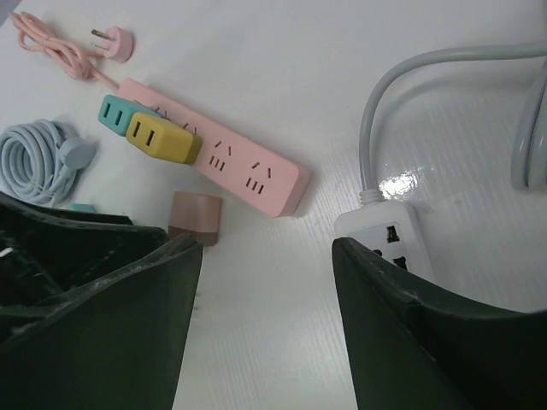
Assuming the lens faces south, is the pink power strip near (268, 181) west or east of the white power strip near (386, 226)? East
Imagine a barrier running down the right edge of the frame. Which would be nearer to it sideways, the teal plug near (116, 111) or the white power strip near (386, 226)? The white power strip
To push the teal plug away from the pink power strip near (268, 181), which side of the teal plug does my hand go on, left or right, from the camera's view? Right
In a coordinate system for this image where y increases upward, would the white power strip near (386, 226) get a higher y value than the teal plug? No
